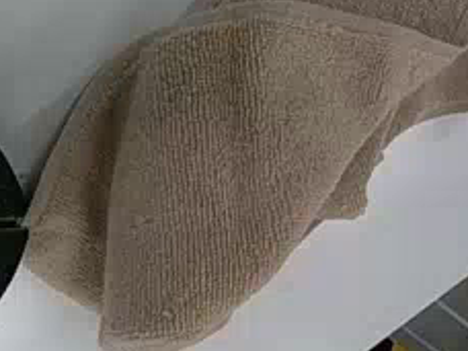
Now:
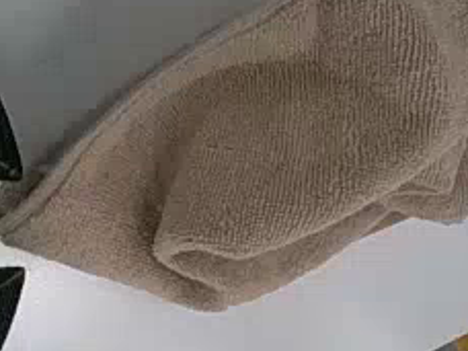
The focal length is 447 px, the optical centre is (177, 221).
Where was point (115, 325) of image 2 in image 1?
out of view
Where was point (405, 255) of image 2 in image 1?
[274, 277]
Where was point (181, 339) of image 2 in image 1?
out of view
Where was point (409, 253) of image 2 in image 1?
[278, 274]
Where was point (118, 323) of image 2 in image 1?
out of view
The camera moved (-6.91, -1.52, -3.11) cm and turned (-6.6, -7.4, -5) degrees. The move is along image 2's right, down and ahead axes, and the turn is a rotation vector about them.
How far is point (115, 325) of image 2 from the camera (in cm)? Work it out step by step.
In image 1: out of view, so can't triangulate
Depth ≈ 29.8 cm
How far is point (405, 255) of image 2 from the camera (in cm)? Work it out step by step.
In image 1: (274, 277)
Lens distortion: small
Corrected for the turn = (274, 277) rotated by (6.6, 7.4, 5) degrees = (332, 237)
Parallax in x = 332 − 405 = -73 px
Pixels from centre = 332 − 177 = 155 px
Depth = (focal length × move right − pixels from centre × move ahead) ÷ parallax = (447 × (-6.91) − 155 × (-3.11)) ÷ (-73) = (-3088.77 − (-482.05)) ÷ (-73) = -2606.72 ÷ (-73) = 35.7 cm
